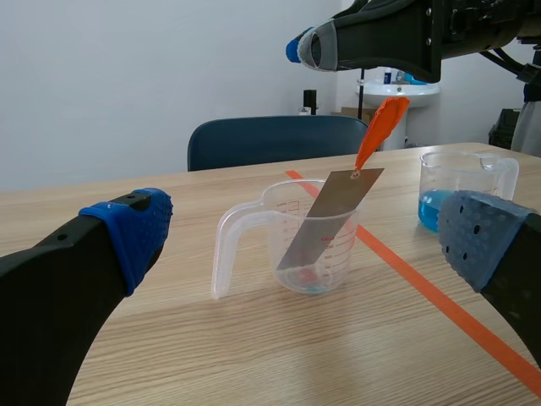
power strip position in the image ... not found
